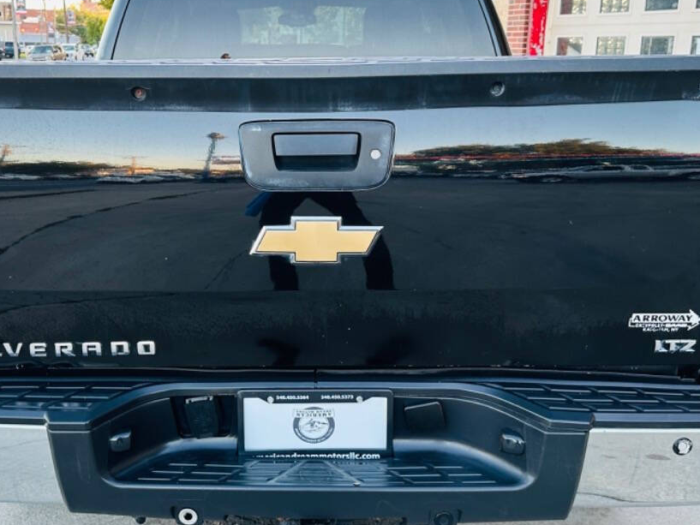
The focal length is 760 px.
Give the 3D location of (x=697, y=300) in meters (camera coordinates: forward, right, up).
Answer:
(1.91, 0.83, -0.09)

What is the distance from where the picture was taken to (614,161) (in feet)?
5.92

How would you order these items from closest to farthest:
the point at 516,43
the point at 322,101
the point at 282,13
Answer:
the point at 322,101
the point at 282,13
the point at 516,43

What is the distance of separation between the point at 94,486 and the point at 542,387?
1120mm

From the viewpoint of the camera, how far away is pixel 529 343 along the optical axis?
1935mm

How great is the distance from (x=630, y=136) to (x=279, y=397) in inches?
40.6

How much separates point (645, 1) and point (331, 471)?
845 centimetres

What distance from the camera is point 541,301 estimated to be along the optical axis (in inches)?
74.9

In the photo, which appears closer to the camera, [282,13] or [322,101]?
[322,101]

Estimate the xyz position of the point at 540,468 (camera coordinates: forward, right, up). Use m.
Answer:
(1.85, 0.44, -0.48)

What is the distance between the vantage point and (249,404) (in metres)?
1.89

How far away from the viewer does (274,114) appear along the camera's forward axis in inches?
68.1

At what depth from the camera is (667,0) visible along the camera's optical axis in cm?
864

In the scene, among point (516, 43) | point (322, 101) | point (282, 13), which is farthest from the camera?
point (516, 43)

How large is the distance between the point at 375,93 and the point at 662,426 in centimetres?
101

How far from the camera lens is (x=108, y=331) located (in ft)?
6.08

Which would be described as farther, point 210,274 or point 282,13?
point 282,13

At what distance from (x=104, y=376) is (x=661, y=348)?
139 cm

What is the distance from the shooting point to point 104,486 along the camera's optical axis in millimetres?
1802

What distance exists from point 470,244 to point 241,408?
0.69 meters

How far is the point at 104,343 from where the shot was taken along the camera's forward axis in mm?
1862

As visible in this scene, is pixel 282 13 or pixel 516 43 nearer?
pixel 282 13

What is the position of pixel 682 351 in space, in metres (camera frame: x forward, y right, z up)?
(1.95, 0.81, -0.22)
